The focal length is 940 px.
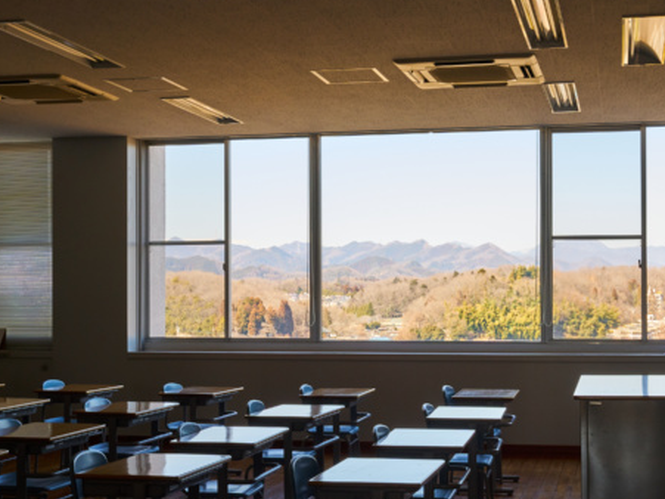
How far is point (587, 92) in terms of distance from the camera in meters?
8.30

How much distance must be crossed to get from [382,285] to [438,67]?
3.82 metres

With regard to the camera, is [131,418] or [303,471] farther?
[131,418]

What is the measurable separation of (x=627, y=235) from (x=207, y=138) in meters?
4.91

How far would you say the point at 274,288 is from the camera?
35.9 feet

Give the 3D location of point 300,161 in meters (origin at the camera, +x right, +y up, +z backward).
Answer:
(-0.37, 1.01, -10.94)

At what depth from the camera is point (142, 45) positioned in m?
6.94

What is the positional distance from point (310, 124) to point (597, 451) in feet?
21.2

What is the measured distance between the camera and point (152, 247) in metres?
11.3

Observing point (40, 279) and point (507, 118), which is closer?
point (507, 118)

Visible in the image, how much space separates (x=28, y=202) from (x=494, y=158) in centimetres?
561

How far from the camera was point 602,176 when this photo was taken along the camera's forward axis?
9889 millimetres

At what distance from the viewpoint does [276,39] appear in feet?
22.0

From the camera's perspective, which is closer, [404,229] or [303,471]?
[303,471]

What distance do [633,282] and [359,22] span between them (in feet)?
16.2

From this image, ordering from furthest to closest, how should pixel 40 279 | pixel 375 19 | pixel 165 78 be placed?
1. pixel 40 279
2. pixel 165 78
3. pixel 375 19

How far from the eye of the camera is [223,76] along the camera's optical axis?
785cm

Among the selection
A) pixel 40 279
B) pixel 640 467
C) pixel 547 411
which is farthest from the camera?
pixel 40 279

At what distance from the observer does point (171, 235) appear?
11326mm

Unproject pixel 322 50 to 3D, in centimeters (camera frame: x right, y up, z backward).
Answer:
(-7, 145, -699)

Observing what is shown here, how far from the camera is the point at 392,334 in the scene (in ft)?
34.9

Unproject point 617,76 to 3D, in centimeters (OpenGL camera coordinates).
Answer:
(235, 144, -766)

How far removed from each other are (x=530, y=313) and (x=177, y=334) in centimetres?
416
